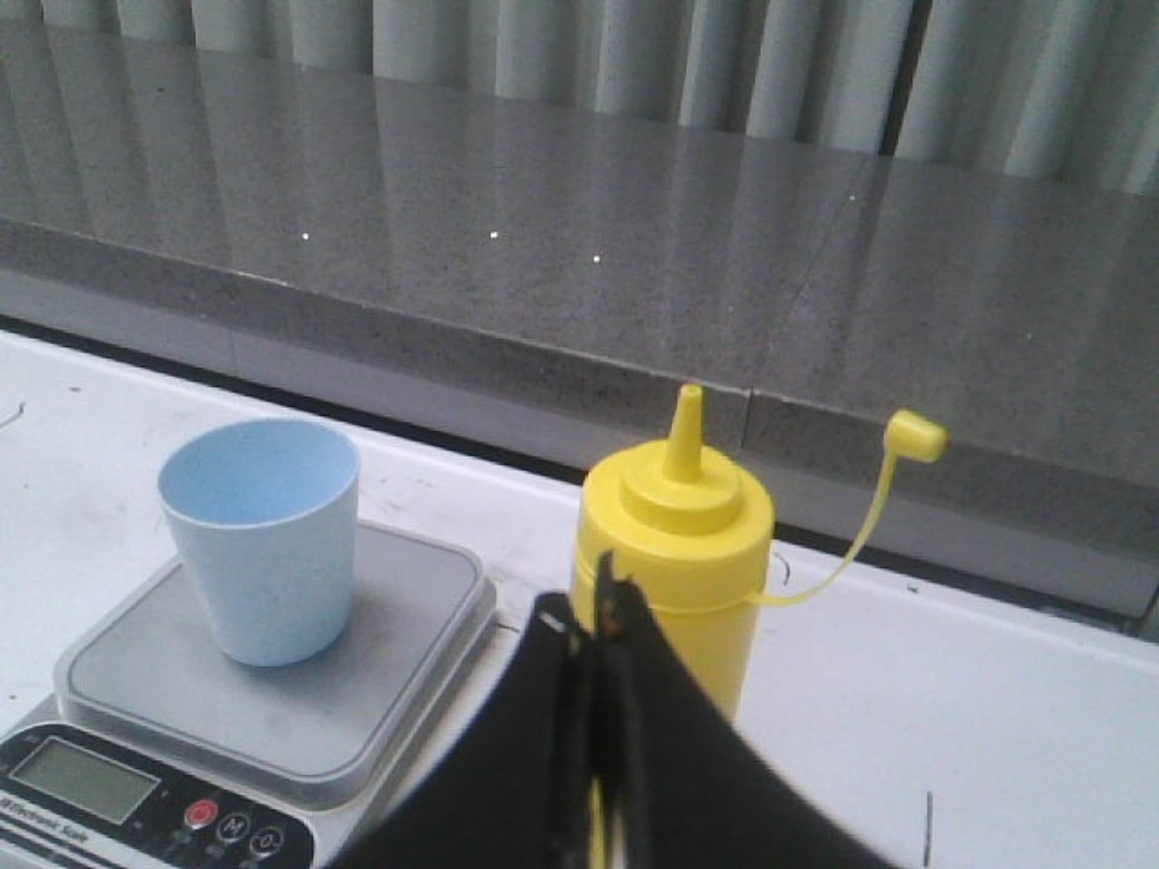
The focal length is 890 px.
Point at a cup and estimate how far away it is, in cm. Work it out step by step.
Position in the image: (259, 493)
Opposite edges: (258, 420), (258, 665)
Apparent size = 665 - 420 = 245 px
Real size ≈ 10.1 cm
Depth = focal length · real size / apparent size = 890 · 10.1 / 245 = 36.7 cm
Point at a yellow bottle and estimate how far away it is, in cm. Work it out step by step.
Position in the image: (681, 516)
Opposite edges: (579, 521), (767, 563)
Apparent size = √((767 - 579)² + (563 - 521)²) = 193 px
Real size ≈ 5.9 cm
Depth = focal length · real size / apparent size = 890 · 5.9 / 193 = 27.2 cm
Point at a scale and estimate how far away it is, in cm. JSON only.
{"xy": [171, 752], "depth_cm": 35.0}
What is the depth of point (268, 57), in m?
1.289
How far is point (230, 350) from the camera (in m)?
0.634
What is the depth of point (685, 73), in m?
1.069
